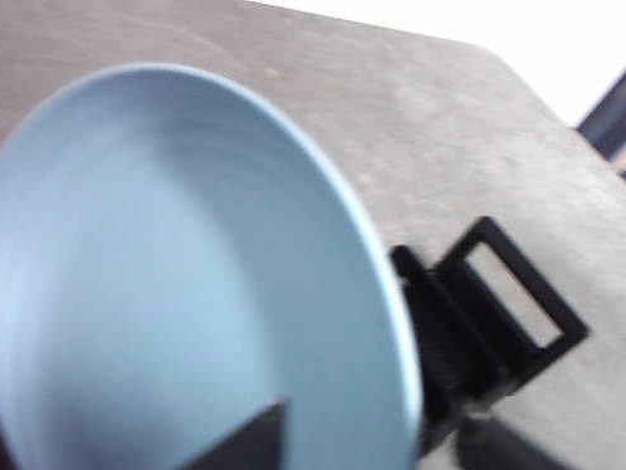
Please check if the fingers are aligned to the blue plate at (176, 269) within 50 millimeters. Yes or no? no
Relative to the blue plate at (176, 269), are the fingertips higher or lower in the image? lower
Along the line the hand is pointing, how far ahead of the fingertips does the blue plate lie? 71 millimeters
